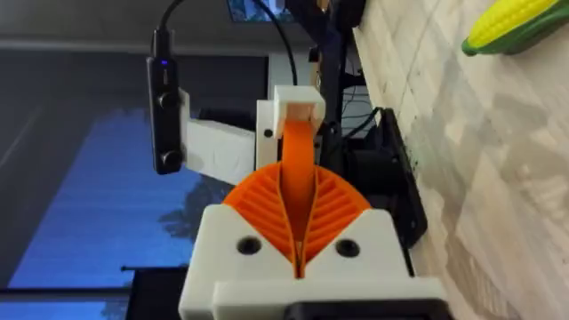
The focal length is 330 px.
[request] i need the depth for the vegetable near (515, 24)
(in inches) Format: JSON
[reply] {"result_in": 8.4}
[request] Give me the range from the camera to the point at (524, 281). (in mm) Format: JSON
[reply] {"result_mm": 233}
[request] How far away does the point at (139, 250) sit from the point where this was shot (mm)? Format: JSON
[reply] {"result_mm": 2182}
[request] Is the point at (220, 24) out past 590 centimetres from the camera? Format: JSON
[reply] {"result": false}
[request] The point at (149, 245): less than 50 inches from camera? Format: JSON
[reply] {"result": false}
